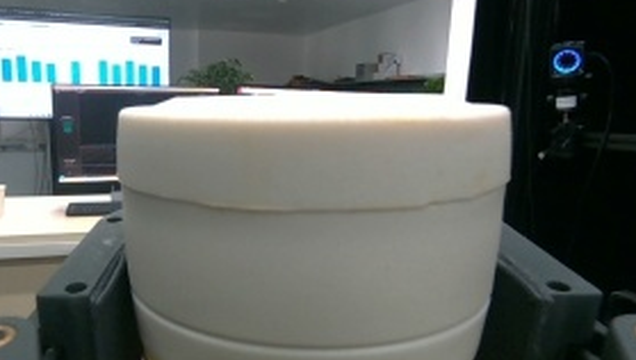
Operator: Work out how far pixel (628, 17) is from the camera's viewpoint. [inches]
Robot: ~40.2 in
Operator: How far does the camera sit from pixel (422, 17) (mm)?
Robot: ~4052 mm
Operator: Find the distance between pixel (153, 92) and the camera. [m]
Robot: ~1.560 m
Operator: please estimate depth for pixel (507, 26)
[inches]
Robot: ~43.4 in
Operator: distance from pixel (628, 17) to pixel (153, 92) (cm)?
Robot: ~123.1 cm
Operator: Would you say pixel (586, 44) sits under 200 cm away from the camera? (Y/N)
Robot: Y
